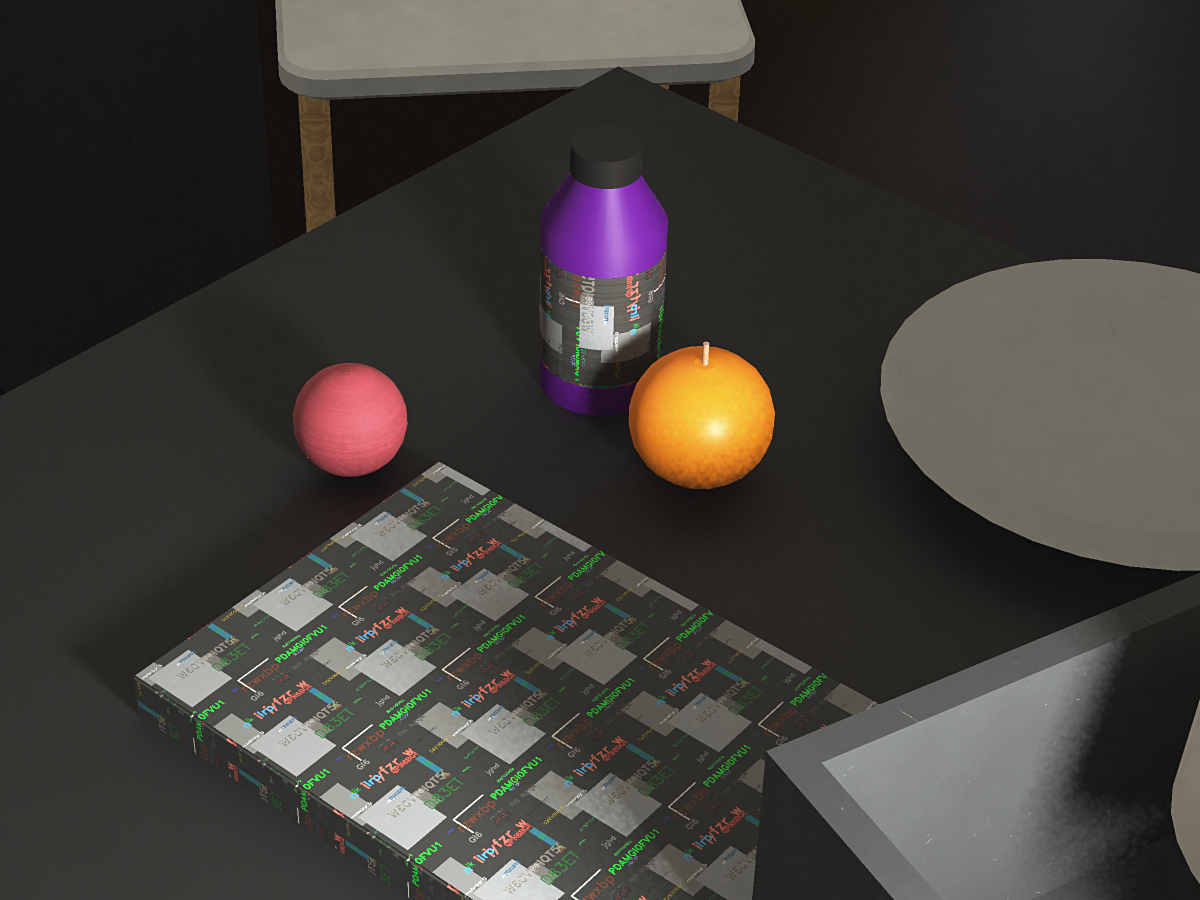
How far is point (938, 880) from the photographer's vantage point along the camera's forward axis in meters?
0.79

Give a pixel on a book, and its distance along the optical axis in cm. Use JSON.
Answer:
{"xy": [494, 708], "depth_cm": 87.1}

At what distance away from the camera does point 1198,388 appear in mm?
1062

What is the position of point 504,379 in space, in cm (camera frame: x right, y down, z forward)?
(-4.3, -3.1, 106.2)

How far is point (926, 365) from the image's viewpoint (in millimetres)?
1049

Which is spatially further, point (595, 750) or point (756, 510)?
point (756, 510)

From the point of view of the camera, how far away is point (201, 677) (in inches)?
34.65

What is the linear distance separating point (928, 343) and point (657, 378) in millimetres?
146

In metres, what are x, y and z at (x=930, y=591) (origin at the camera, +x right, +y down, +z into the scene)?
(0.133, 0.057, 0.957)

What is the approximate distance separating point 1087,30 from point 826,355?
2.24 m

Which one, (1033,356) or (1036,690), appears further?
(1033,356)

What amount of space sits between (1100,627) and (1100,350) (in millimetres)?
340

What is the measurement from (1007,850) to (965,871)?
17mm

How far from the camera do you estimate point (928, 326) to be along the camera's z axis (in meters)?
1.06

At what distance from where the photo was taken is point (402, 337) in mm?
1085

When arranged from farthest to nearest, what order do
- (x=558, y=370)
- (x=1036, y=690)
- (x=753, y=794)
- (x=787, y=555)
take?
(x=558, y=370) > (x=787, y=555) > (x=753, y=794) > (x=1036, y=690)

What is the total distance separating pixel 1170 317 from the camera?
42.87 inches

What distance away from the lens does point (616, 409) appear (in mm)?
1042

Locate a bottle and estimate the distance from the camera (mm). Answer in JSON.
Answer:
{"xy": [601, 275], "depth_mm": 997}
